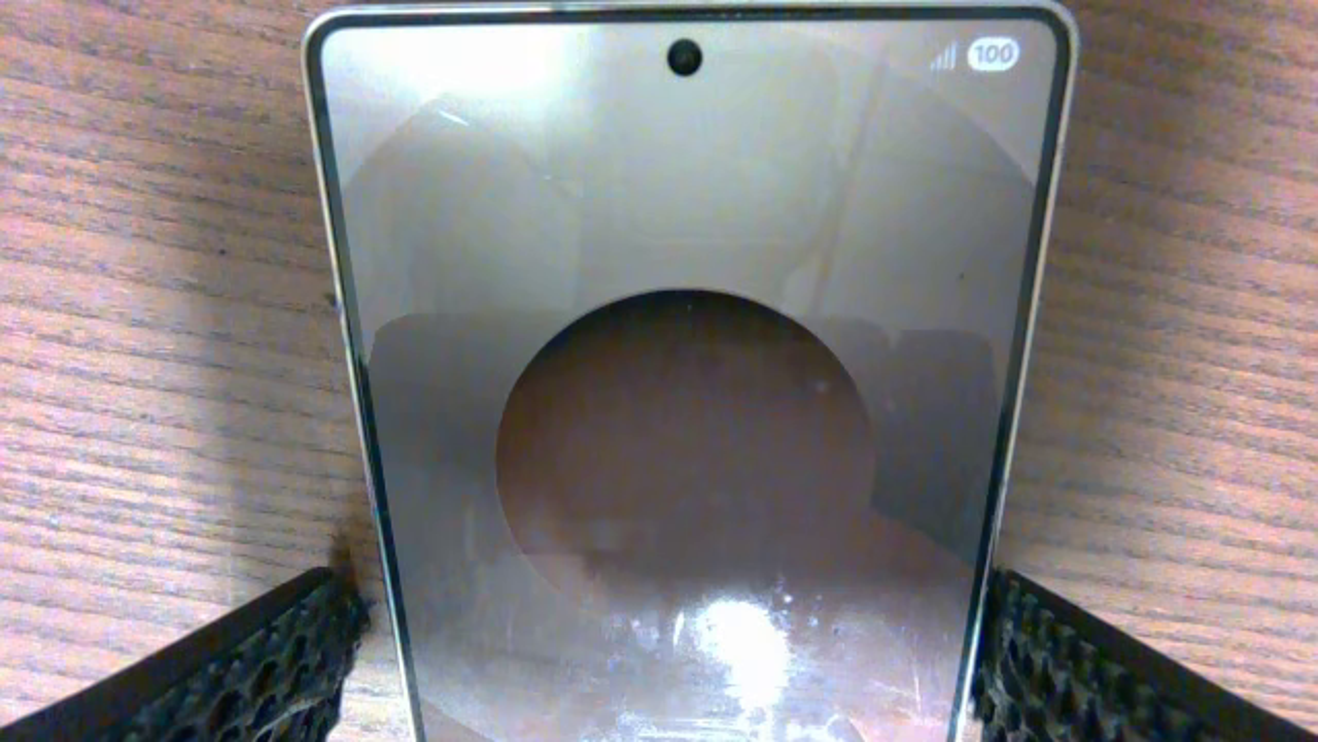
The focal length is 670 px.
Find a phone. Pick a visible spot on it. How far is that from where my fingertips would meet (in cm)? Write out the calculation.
Where the fingertips would meet: pixel (657, 609), depth ~ 9.5 cm
Phone: pixel (688, 207), depth ~ 7.6 cm
Forward = object depth - fingertip depth = 7.6 - 9.5 = -1.9 cm
Right of the fingertips ~ 0.4 cm
Down from the fingertips ~ -5.2 cm
Distance = sqrt(forward**2 + right**2 + down**2) = sqrt((-1.9)**2 + 0.4**2 + (-5.2)**2) = 5.6 cm
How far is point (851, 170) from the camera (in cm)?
7.5
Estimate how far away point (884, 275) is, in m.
0.080
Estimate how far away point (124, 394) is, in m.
0.086
